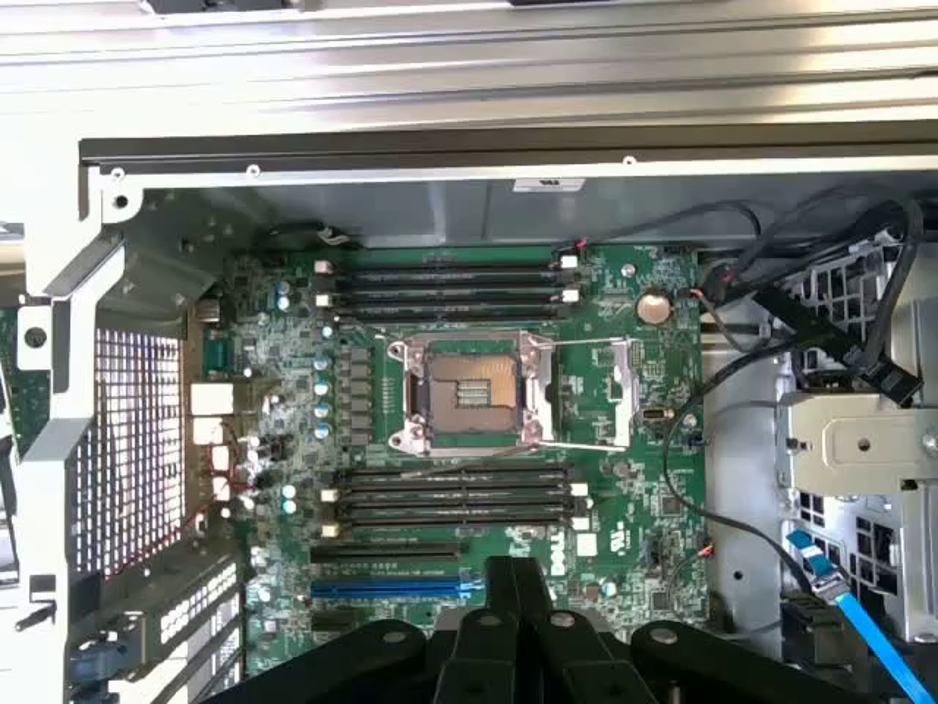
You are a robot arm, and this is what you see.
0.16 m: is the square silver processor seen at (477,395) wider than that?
No.

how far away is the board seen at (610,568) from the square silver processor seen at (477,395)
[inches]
5.3 in.

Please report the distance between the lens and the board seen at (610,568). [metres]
0.354 m.

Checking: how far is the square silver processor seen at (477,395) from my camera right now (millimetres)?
357 mm.

